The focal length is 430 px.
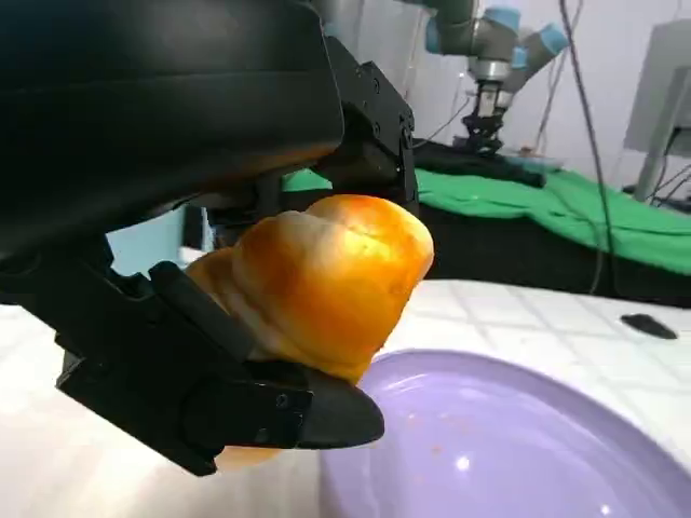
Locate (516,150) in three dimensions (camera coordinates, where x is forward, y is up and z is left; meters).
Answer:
(1.304, 0.341, -0.509)

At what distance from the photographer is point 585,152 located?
1.519 metres

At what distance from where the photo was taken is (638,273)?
53.4cm

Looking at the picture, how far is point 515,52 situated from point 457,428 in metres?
0.839

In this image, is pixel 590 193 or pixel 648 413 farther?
pixel 590 193

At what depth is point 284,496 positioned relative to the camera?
0.672 ft

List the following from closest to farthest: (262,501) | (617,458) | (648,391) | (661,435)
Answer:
(262,501)
(617,458)
(661,435)
(648,391)

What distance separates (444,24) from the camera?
2.723 feet

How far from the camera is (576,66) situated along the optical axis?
1.630 ft

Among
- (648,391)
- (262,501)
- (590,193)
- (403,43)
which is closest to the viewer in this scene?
(262,501)

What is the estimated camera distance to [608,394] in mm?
335

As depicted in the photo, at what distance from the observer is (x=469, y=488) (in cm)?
21.9

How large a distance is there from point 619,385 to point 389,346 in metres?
0.194

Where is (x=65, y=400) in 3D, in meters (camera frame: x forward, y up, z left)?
(0.240, -0.080, 0.163)

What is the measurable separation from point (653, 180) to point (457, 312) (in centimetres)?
80.8

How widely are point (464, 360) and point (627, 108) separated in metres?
1.555

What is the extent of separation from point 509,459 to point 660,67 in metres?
1.170

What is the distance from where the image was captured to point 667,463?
230 millimetres

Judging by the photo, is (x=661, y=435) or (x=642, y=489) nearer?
(x=642, y=489)

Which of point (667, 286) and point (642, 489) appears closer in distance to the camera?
point (642, 489)

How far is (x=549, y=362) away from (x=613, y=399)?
2.23 inches

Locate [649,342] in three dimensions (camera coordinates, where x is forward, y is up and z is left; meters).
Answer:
(0.445, -0.087, -0.316)

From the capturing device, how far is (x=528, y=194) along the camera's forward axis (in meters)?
0.649
